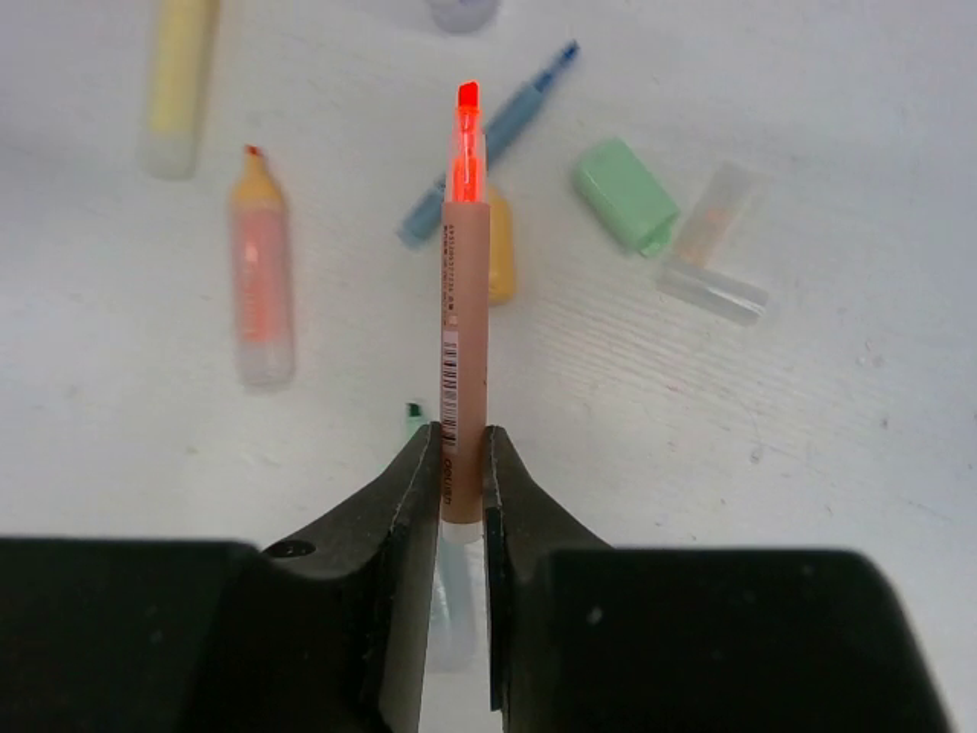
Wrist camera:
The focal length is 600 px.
The camera depth at the blue pen is 240 millimetres.
From the image, the width of the orange marker seen at column 260, row 228 is estimated at 23 millimetres.
End to end, the orange marker seen at column 260, row 228 spans about 104 millimetres.
The Euclidean distance from the blue pen seen at column 516, row 113 to the yellow marker seen at column 504, row 248 measures 58 millimetres.
